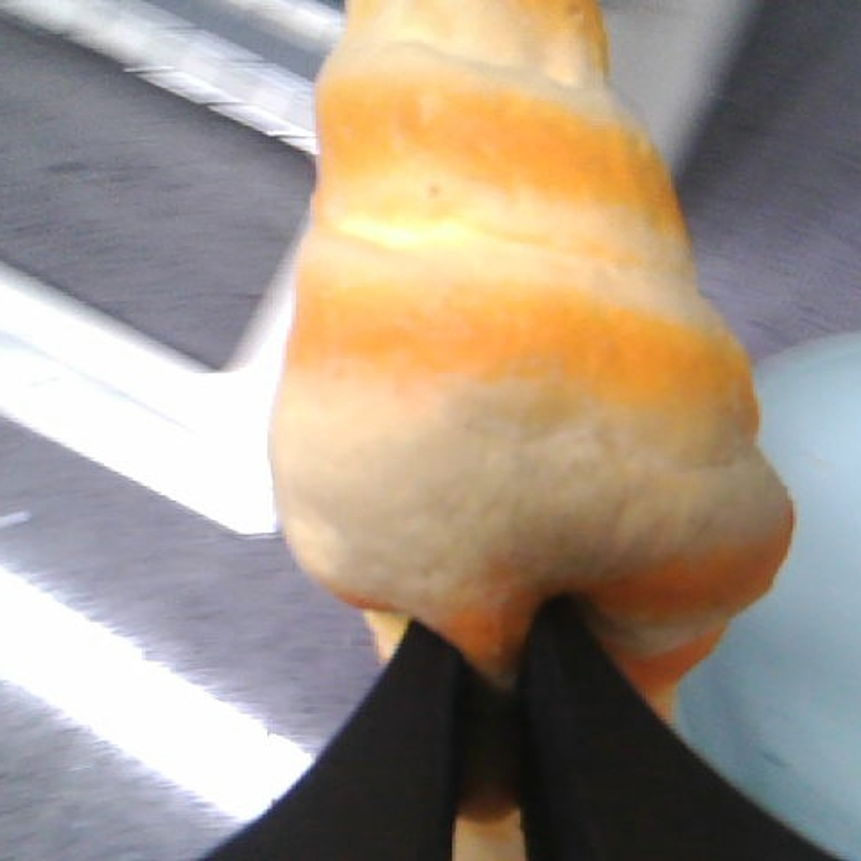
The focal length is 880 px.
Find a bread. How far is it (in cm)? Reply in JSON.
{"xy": [517, 420], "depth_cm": 10.4}
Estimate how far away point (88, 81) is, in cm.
34.6
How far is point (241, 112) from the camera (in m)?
0.31
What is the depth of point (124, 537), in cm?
30.5
